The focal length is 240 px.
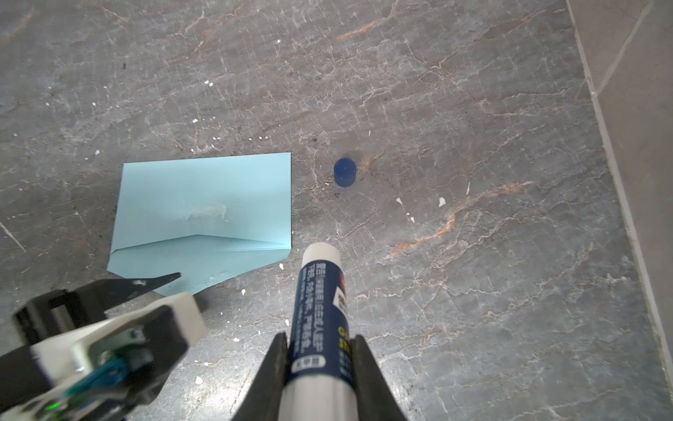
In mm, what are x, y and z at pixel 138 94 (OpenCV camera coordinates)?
(-251, -150, 324)

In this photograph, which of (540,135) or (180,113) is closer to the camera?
(540,135)

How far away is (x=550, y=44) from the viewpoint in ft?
0.948

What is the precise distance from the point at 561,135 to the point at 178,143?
462 mm

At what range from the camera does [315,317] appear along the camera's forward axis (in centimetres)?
9.2

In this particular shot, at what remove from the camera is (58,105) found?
33.2 cm

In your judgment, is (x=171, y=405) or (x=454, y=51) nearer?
(x=171, y=405)

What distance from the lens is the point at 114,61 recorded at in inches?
13.26

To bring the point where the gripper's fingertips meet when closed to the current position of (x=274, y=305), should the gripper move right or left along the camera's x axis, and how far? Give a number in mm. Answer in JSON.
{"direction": "left", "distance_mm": 52}

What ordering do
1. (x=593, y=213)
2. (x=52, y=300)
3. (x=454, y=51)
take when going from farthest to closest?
1. (x=454, y=51)
2. (x=593, y=213)
3. (x=52, y=300)

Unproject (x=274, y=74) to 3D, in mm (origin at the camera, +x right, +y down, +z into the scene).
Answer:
(-63, -170, 313)

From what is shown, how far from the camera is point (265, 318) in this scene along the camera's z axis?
0.858 feet

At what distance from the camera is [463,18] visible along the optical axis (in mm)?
305

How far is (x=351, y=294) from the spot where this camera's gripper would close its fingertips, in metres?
0.170

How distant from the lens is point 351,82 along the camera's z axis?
0.301 meters

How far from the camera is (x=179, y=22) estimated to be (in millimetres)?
340

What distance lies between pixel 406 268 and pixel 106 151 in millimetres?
405

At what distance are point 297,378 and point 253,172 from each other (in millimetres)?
250

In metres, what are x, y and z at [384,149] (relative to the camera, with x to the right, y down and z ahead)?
(0.075, -0.068, 0.283)

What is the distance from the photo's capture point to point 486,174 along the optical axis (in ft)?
0.879

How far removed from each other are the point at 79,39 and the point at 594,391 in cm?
74.8

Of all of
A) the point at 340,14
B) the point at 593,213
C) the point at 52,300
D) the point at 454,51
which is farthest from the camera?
the point at 340,14

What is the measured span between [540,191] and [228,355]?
0.383 meters

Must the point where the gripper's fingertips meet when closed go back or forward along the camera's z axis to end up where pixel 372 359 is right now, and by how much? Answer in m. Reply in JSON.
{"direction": "back", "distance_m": 0.018}

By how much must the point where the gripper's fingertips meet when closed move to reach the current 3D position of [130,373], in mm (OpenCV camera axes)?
(-102, 32, 33)

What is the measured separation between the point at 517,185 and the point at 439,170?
0.086 metres
